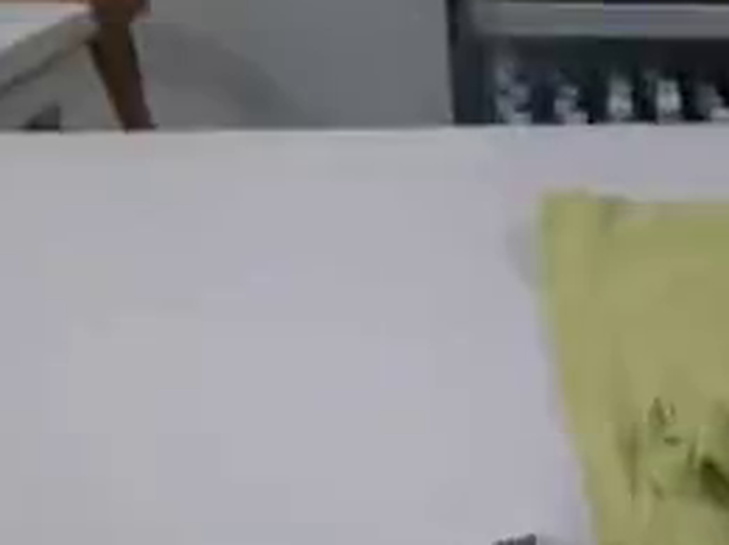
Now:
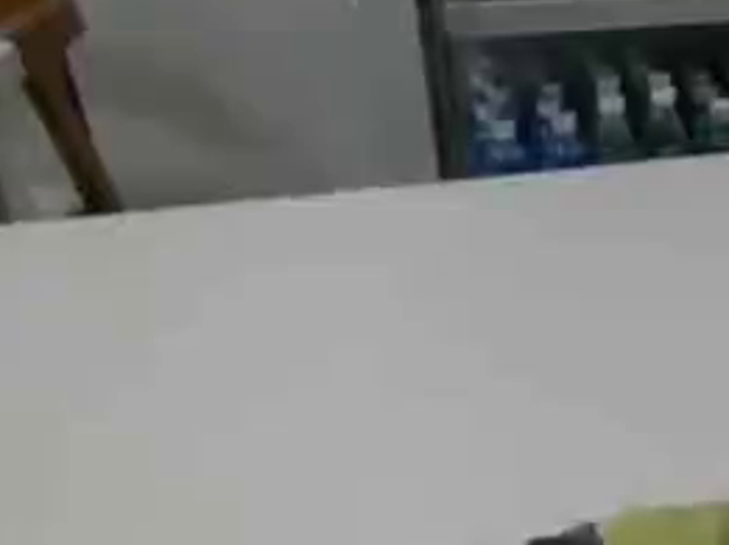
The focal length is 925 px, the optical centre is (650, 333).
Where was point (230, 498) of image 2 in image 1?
[214, 308]
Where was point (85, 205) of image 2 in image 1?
hidden
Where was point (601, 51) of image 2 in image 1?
[616, 60]
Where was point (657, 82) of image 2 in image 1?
[665, 89]
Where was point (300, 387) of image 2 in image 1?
[278, 249]
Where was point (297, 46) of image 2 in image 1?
[342, 38]
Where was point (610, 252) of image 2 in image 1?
[543, 182]
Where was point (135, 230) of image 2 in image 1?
[169, 143]
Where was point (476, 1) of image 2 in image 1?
[504, 2]
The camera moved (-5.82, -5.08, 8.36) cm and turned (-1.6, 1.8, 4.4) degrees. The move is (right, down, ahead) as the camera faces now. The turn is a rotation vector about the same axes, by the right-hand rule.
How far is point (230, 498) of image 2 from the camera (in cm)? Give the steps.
Same point in image 1: (214, 308)
Lens distortion: small
Without the rotation = (214, 308) rotated by (1.6, -1.8, -4.4) degrees = (176, 317)
Disparity in y = 317 - 498 = -181 px
Pixels from centre = 317 - 333 = -16 px
Depth = (focal length × move down - pixels from centre × move ahead) / disparity = (925 × (-5.08) - (-16) × 8.36) / (-181) = (-4699 - (-133.76)) / (-181) = -4565.24 / (-181) = 25.2 cm
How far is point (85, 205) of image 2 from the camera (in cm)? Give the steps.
Same point in image 1: hidden, so can't triangulate
Depth ≈ 121.5 cm
